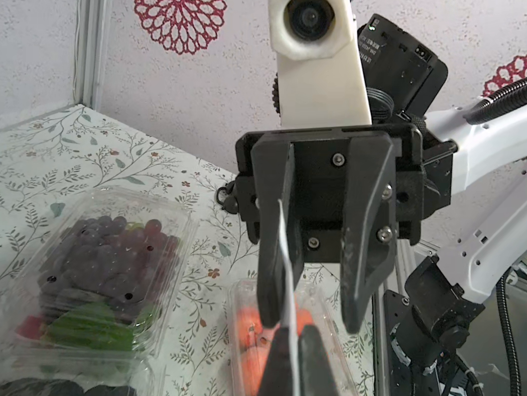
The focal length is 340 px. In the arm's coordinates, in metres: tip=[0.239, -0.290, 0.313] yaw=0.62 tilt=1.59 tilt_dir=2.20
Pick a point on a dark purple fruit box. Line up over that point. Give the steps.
Dark purple fruit box: pixel (111, 251)
Where the gripper would land: below the picture
Error right in the picture ≈ -0.152 m
Error up in the picture ≈ 0.234 m
Picture right, in the arm's axes = (cos(yaw), sin(yaw)) = (cos(0.62), sin(0.62)) = (0.814, 0.581)
Picture up, in the arm's axes = (-sin(yaw), cos(yaw)) = (-0.581, 0.814)
Move = error right × picture right + error up × picture up = -0.152 × (0.814, 0.581) + 0.234 × (-0.581, 0.814) = (-0.260, 0.102) m
Goal = tip + move = (0.239, -0.290) + (-0.260, 0.102) = (-0.021, -0.188) m
Length of the move = √((-0.260)² + 0.102²) = 0.279 m
Lined up already (within 0.02 m)? 0.279 ≥ 0.02, so no
